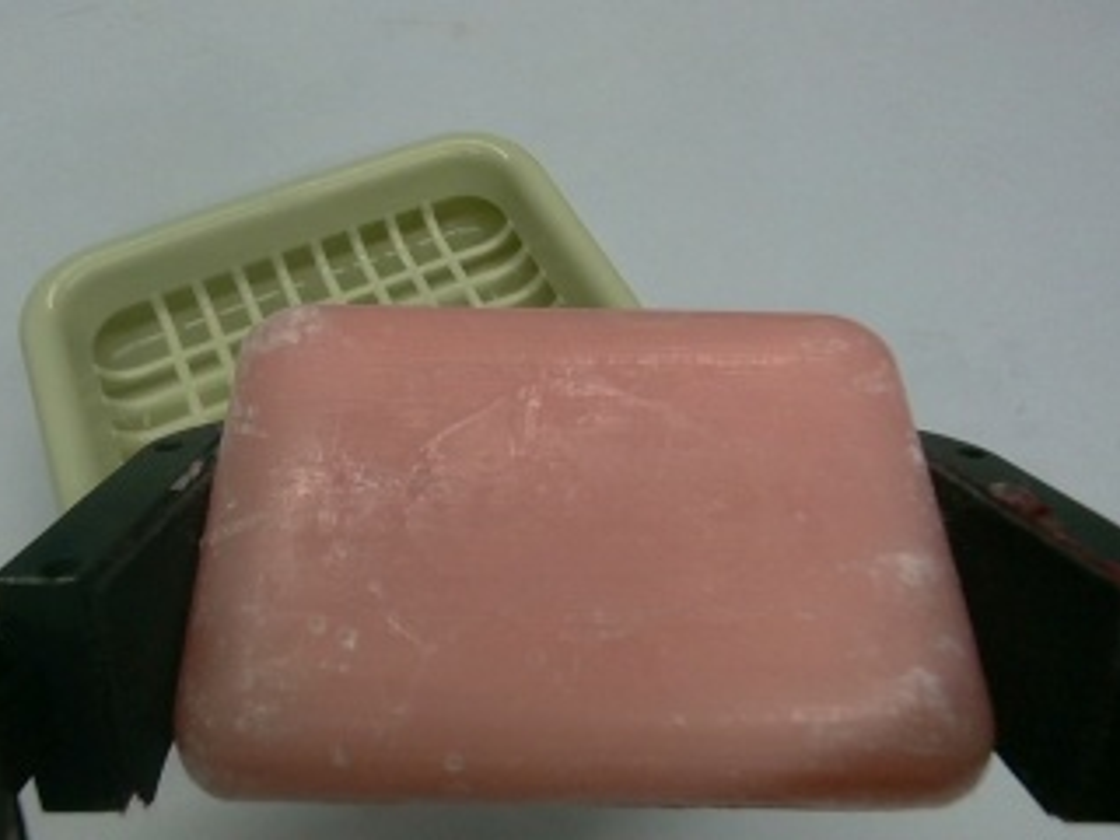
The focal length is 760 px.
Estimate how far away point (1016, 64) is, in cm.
25.9
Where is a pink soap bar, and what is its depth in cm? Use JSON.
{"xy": [579, 586], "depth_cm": 6.9}
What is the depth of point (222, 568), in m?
0.071
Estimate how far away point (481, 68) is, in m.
0.250
